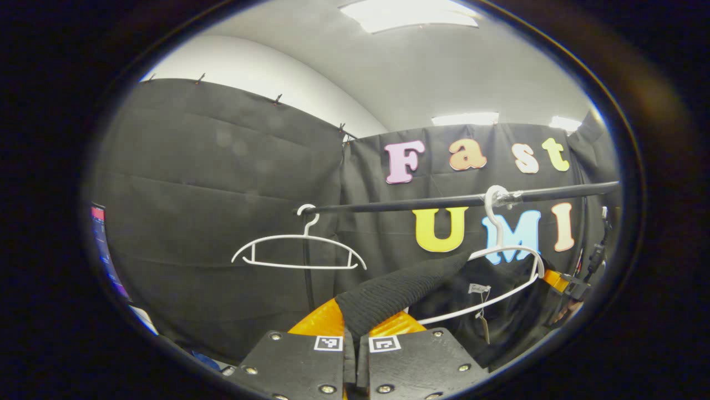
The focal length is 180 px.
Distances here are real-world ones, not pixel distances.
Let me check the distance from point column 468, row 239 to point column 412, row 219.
36.3 cm
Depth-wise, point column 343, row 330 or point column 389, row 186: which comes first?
point column 343, row 330
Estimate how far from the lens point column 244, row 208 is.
76.7 cm
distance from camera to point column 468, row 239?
81.3 cm
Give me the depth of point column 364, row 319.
8.7 cm
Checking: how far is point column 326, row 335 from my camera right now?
7.3 cm
